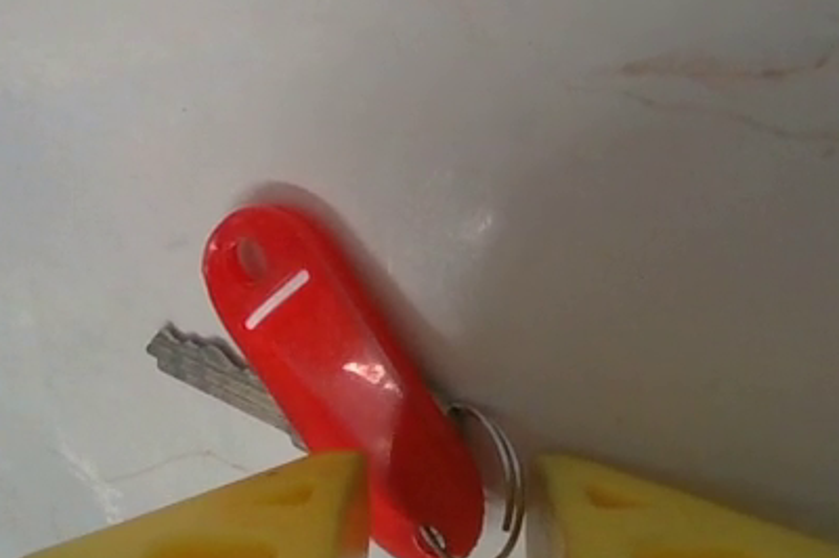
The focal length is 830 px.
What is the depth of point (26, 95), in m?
0.122
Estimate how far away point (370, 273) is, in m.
0.095
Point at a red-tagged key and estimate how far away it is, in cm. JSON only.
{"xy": [334, 382], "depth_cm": 9.6}
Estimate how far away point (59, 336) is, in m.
0.138
